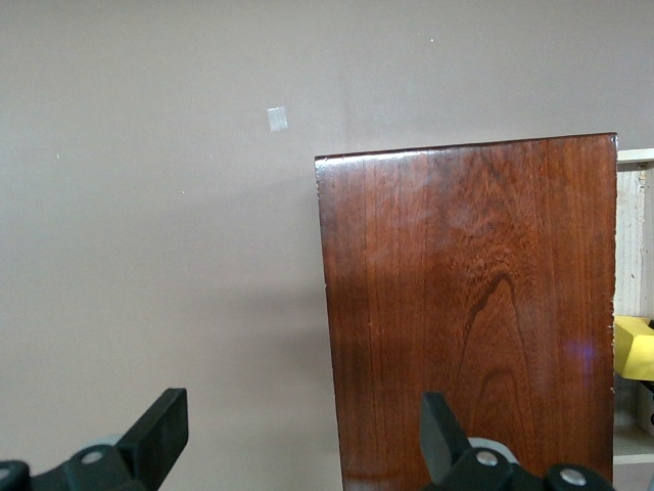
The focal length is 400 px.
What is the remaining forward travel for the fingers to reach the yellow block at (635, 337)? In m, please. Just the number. 0.225
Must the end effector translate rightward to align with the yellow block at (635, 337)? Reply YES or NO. YES
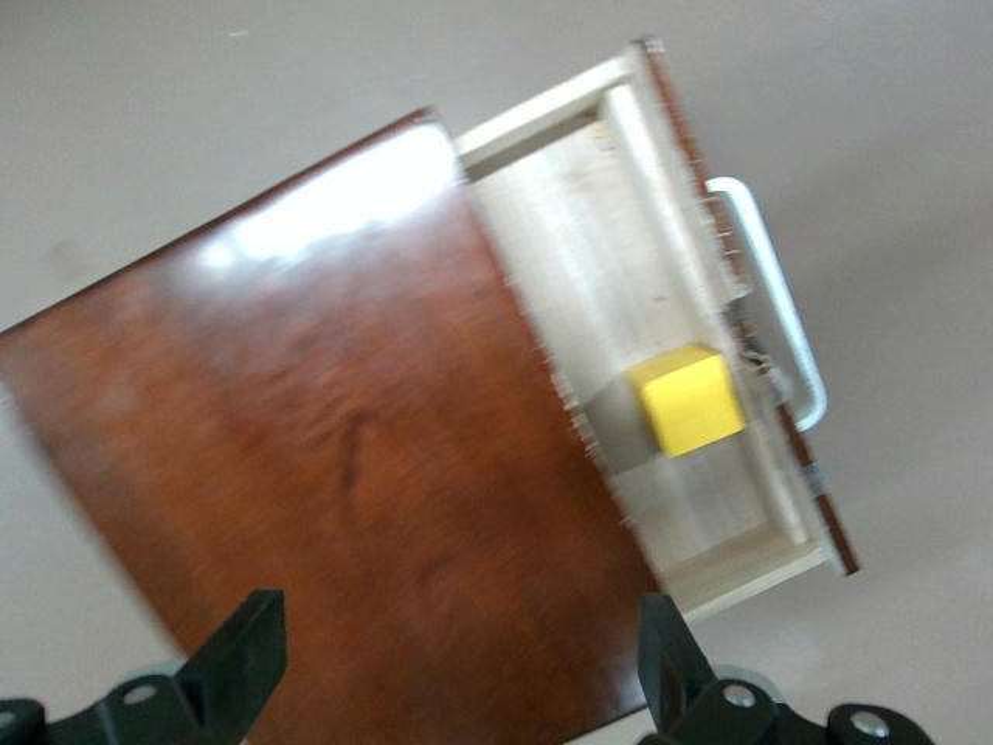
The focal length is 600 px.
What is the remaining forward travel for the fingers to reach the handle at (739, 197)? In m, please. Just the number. 0.208
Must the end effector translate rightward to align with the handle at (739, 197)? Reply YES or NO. YES
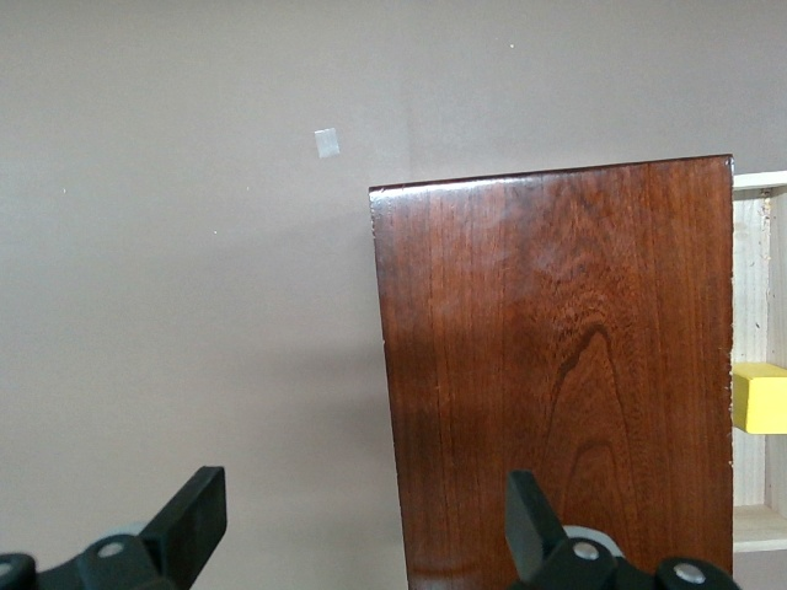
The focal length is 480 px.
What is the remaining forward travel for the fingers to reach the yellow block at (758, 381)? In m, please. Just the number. 0.232
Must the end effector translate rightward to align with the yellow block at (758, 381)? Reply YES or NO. YES
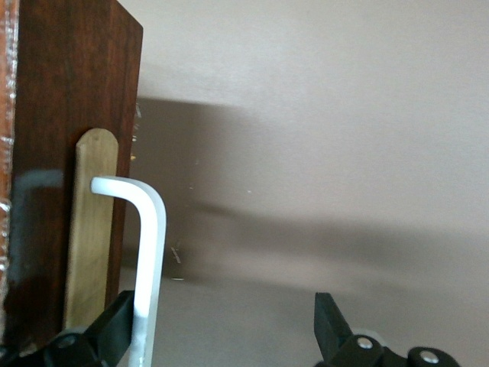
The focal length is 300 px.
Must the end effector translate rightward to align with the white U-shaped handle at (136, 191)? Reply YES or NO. NO
